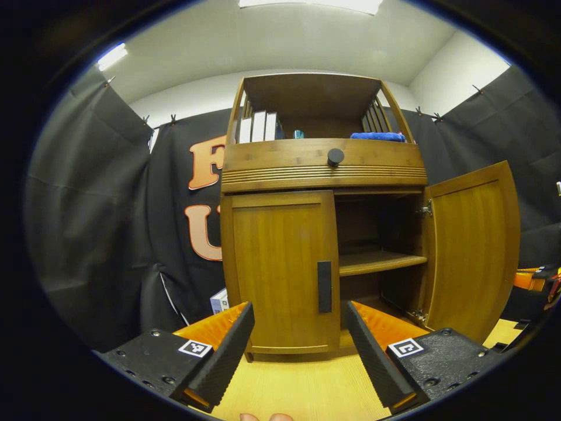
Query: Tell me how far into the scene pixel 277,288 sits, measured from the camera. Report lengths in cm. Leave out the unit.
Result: 41.1
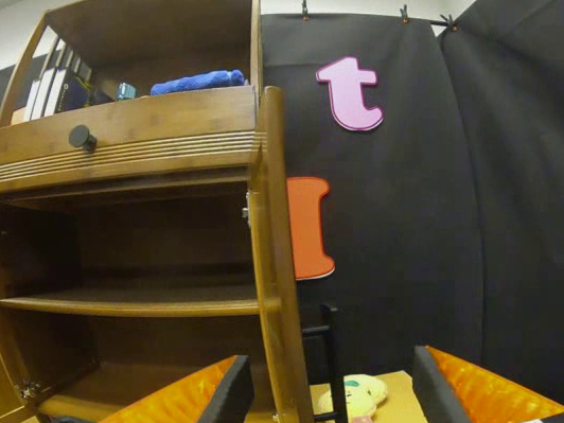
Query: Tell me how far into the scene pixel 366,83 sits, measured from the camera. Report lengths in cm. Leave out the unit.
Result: 109.0
